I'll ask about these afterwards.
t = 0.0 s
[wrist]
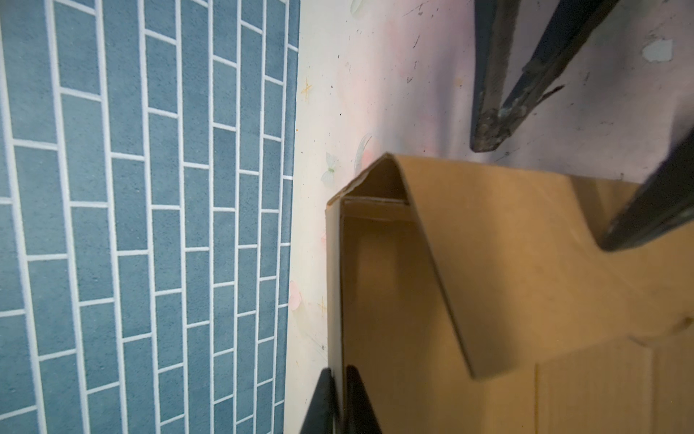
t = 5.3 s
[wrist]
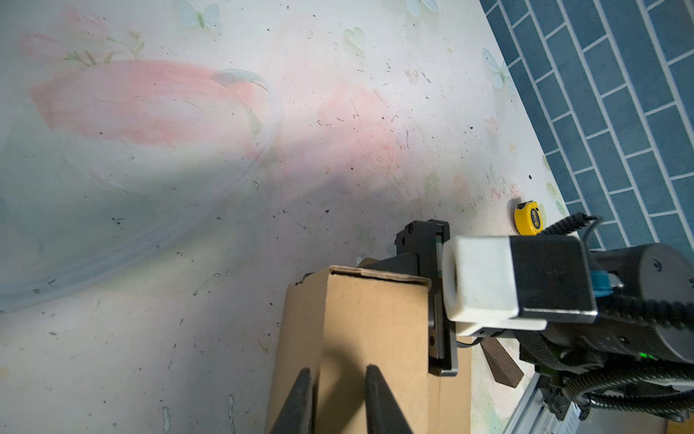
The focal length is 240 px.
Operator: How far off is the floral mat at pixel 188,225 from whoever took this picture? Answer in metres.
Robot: 0.214 m
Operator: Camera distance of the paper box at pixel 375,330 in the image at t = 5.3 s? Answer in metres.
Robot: 0.107 m
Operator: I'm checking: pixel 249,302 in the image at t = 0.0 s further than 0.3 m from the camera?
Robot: yes
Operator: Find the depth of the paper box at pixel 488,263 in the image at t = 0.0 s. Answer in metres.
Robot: 0.069 m
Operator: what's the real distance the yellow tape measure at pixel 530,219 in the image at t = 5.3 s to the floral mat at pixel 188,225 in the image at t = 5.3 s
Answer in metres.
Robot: 0.507 m
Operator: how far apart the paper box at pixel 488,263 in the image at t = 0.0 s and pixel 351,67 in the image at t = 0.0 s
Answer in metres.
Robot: 0.327 m
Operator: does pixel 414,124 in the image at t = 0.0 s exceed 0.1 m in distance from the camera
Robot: yes
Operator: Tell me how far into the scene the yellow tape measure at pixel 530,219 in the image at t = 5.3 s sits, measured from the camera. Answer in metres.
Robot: 0.419 m
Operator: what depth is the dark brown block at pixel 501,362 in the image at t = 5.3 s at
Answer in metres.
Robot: 0.346 m
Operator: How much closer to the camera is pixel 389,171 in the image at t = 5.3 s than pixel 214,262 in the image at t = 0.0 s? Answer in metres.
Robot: 0.093 m
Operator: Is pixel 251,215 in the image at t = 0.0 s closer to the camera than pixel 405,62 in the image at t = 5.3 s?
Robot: no
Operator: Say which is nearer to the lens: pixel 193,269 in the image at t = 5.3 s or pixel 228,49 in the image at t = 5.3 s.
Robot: pixel 193,269 in the image at t = 5.3 s
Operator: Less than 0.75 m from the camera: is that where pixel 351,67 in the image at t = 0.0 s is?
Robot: yes
